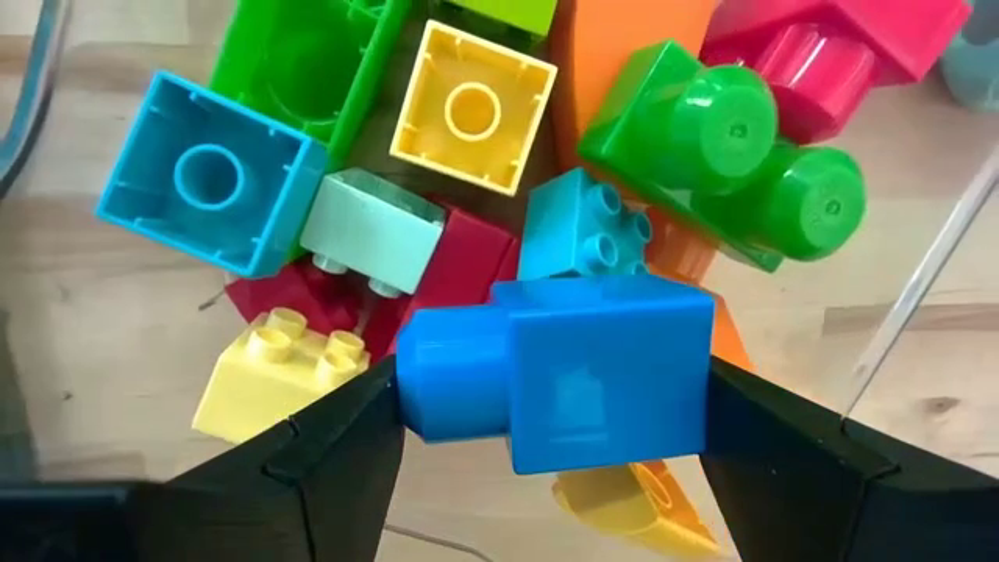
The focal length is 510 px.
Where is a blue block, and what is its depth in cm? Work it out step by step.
Position in the image: (554, 375)
Edges: (399, 384), (709, 366)
Apparent size = sqrt((709 - 399)^2 + (384 - 366)^2) = 311 px
Real size ≈ 5.7 cm
Depth = focal length * real size / apparent size = 510 * 5.7 / 311 = 9.3 cm
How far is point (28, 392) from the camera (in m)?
0.172
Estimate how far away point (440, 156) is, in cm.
12.5
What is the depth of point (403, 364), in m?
0.094
